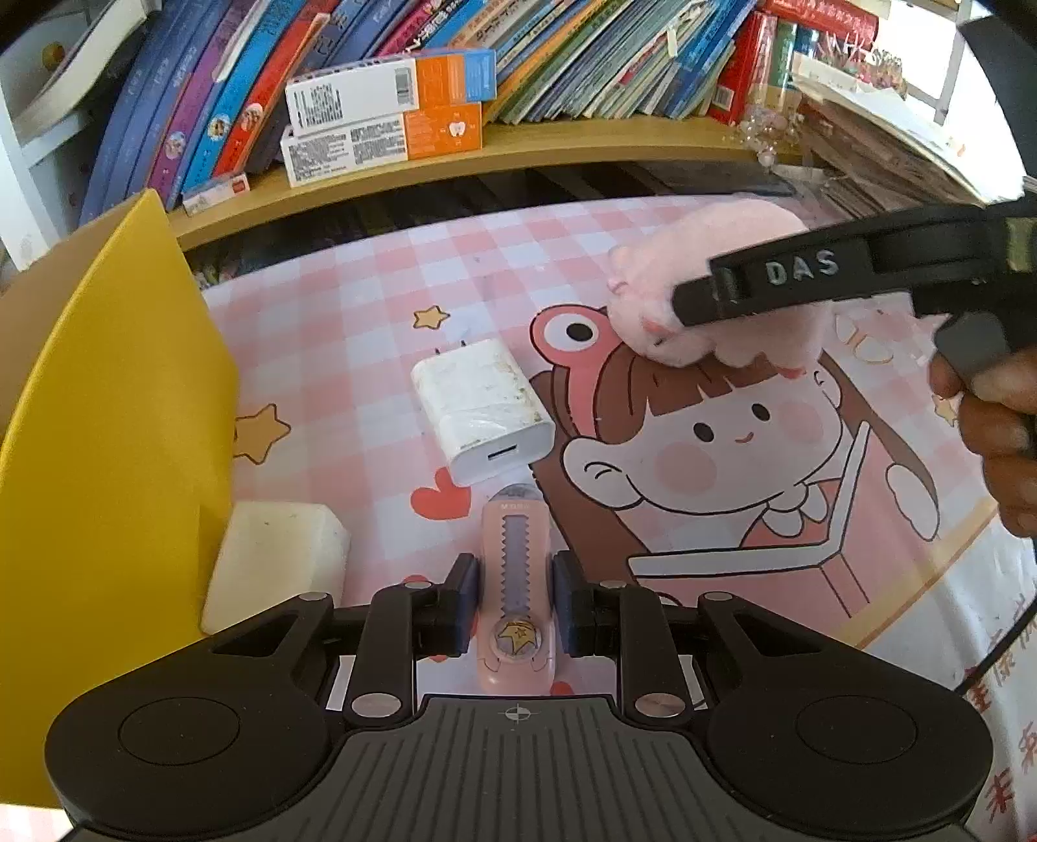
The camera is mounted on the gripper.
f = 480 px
**Question:** In this image, is the white charger narrower than 60 mm?
1) No
2) Yes
**Answer:** 2) Yes

**Question:** In this image, which is closer: the white charger or the yellow container?
1) the white charger
2) the yellow container
**Answer:** 2) the yellow container

**Question:** Need the farther of the plush toy and the white block from the camera.
1) the white block
2) the plush toy
**Answer:** 2) the plush toy

**Question:** What's the depth of the pink box cutter in this frame?
1) 261 mm
2) 155 mm
**Answer:** 2) 155 mm

